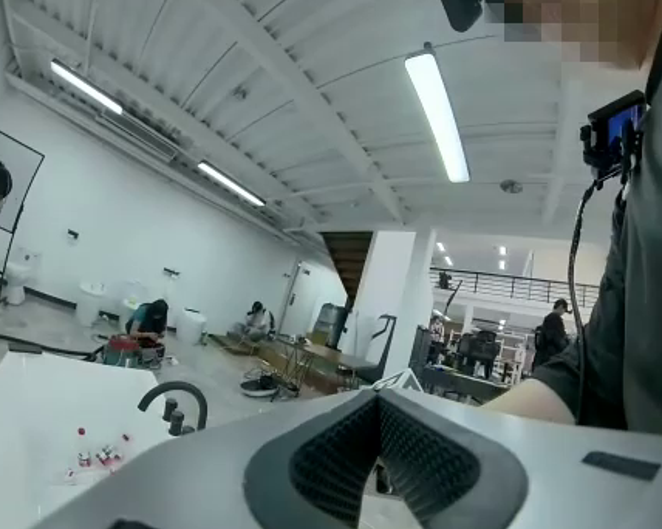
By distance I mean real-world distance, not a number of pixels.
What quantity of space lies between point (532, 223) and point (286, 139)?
314.6 cm

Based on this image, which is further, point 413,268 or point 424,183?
point 413,268

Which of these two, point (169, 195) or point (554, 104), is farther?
point (169, 195)

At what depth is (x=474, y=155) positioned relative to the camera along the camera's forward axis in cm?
186.0

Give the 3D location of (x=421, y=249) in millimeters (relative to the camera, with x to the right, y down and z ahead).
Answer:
(1211, -209, 2977)

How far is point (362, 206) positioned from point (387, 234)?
2.083 ft

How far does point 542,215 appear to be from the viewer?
202.0 cm

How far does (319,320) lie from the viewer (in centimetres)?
480.1

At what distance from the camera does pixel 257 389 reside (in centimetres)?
260.3

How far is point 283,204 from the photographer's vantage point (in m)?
4.47

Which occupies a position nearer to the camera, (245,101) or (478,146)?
(478,146)

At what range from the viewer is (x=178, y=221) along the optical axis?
4.07 meters

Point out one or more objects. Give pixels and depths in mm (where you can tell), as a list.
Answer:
- faucet [174,402]: 784 mm
- tub [19,424]

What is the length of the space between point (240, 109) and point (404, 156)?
1892 millimetres

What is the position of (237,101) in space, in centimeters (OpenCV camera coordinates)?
(-105.9, -174.1, 223.6)

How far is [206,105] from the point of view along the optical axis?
7.868ft

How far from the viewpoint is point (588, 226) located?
1695 mm

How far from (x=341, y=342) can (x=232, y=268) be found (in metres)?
2.74
